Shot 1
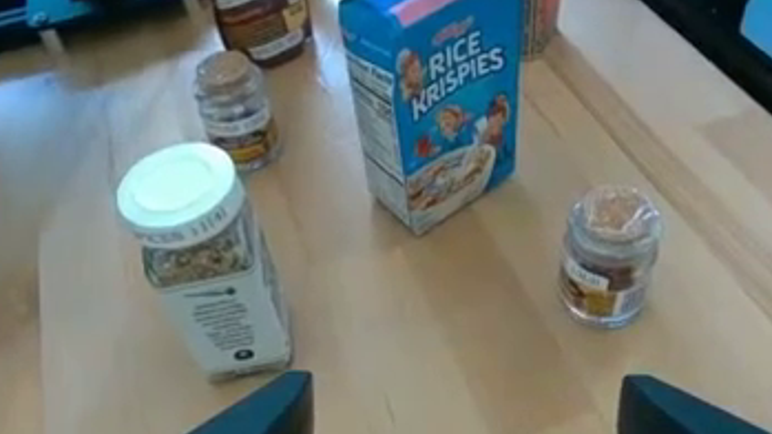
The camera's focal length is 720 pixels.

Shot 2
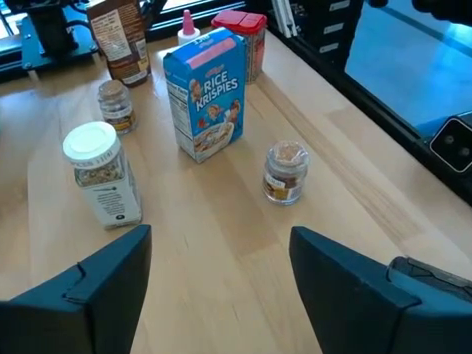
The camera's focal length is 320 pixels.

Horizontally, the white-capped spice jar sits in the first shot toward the left.
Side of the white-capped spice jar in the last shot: left.
